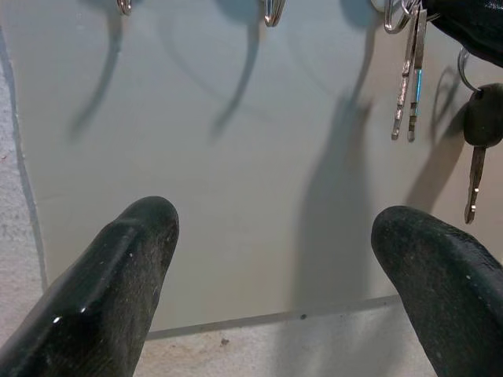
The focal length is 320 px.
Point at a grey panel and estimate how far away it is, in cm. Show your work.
Location: (236, 157)
Edge pixels: (26, 165), (468, 165)
Apparent size = 468 - 26 = 442 px
Physical size ~ 24.1 cm
Depth = focal length * physical size / apparent size = 320 * 24.1 / 442 = 17.4 cm
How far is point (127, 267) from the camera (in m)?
0.065
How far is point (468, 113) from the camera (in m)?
0.180
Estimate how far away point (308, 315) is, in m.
0.208
